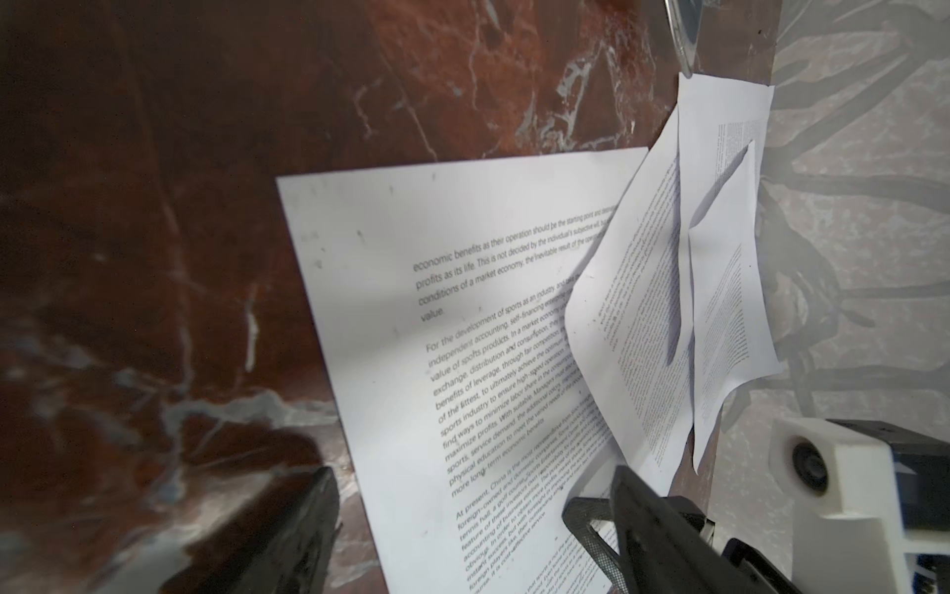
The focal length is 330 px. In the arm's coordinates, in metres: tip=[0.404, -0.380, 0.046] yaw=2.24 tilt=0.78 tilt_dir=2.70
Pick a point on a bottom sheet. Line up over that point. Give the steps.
Bottom sheet: pixel (411, 334)
Going straight down, the gripper lands at: (410, 440)
Error right in the picture ≈ 0.000 m
Error up in the picture ≈ 0.036 m
Picture right, in the arm's axes = (cos(yaw), sin(yaw)) = (cos(2.24), sin(2.24)) = (-0.620, 0.784)
Picture up, in the arm's axes = (-sin(yaw), cos(yaw)) = (-0.784, -0.620)
Move = error right * picture right + error up * picture up = 0.000 * (-0.620, 0.784) + 0.036 * (-0.784, -0.620) = (-0.028, -0.022) m
Target = tip + move = (0.404, -0.380) + (-0.028, -0.022) = (0.376, -0.402) m
Length of the move = sqrt((-0.028)^2 + (-0.022)^2) = 0.036 m
Lined up before the move (within 0.02 m)? 0.036 >= 0.02, so no
